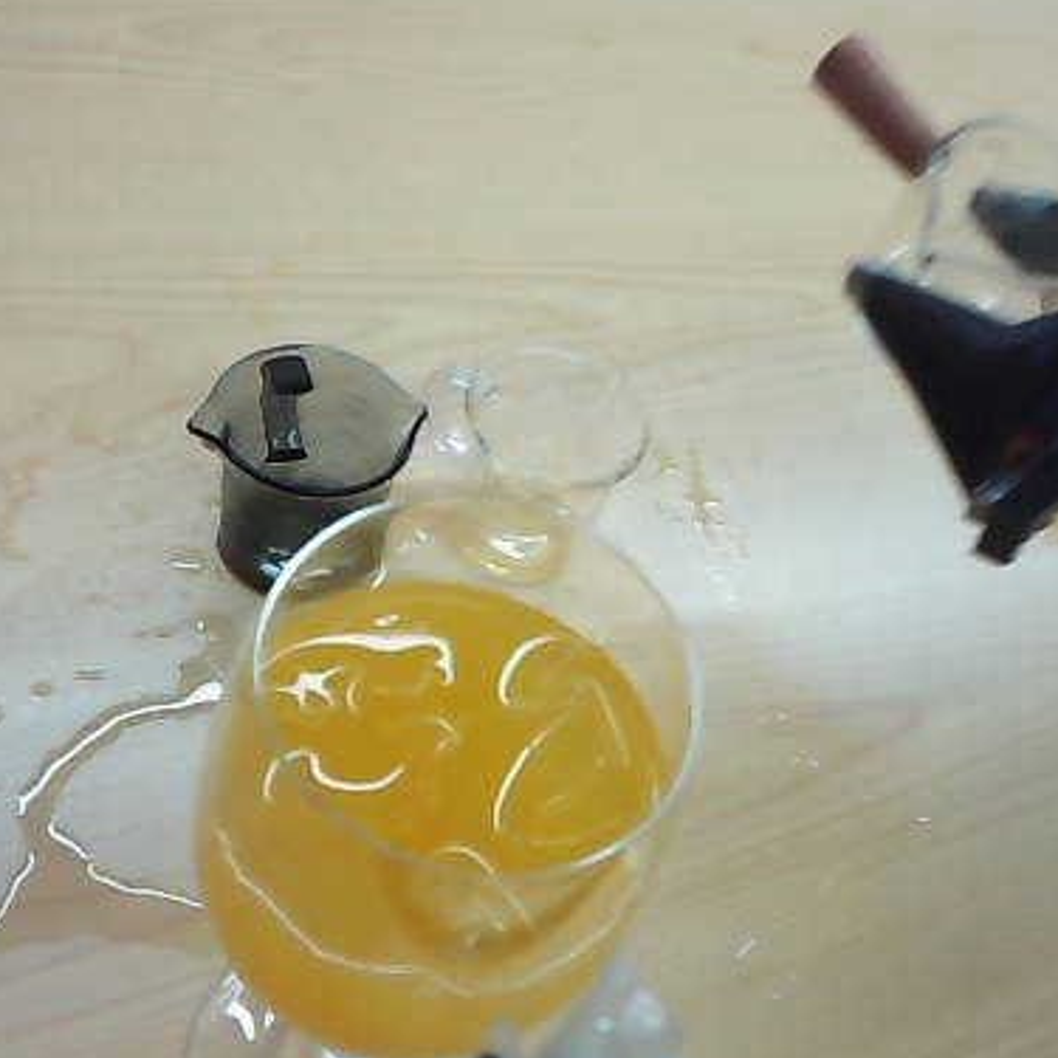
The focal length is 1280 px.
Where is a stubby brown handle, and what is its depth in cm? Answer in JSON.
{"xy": [856, 83], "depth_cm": 39.0}
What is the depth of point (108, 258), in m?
0.472
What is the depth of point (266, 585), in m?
0.407
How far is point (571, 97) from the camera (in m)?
0.615
